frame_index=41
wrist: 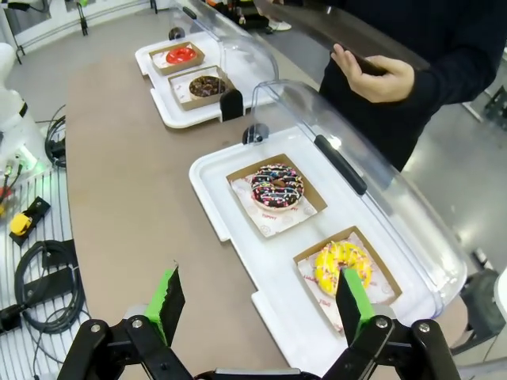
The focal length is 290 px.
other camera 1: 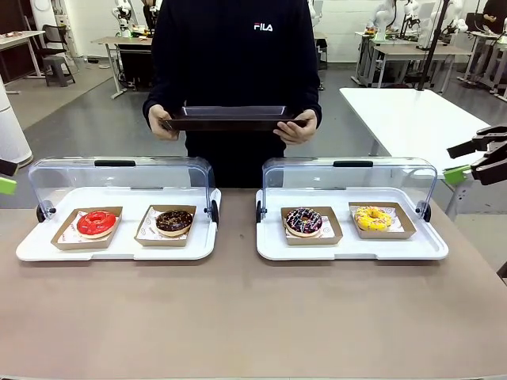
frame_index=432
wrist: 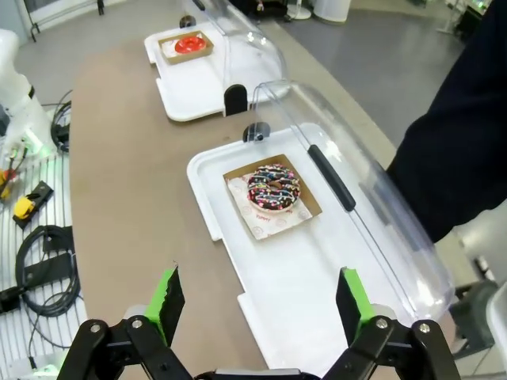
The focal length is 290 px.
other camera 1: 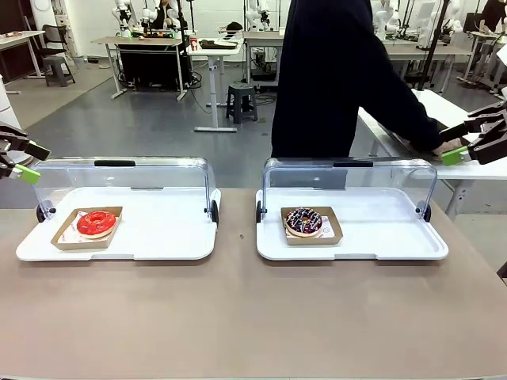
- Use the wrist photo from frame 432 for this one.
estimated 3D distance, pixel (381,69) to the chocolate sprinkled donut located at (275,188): 243.4 cm
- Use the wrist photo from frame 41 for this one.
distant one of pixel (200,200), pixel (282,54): pixel (282,54)
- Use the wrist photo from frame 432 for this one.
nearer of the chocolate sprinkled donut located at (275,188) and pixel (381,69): the chocolate sprinkled donut located at (275,188)
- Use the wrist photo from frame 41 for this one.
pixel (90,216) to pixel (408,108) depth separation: 13.3 cm
